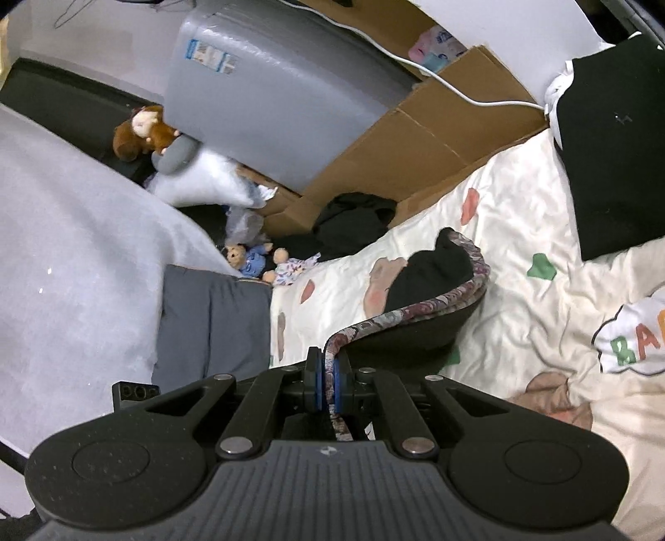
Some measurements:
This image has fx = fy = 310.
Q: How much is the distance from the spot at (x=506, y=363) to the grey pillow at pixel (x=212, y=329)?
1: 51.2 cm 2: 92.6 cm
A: 2
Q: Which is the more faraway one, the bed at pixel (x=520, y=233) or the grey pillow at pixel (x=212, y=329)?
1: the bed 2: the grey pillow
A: 2
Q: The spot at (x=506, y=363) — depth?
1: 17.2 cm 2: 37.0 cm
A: 2
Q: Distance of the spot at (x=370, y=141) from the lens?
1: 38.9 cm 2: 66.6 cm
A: 2
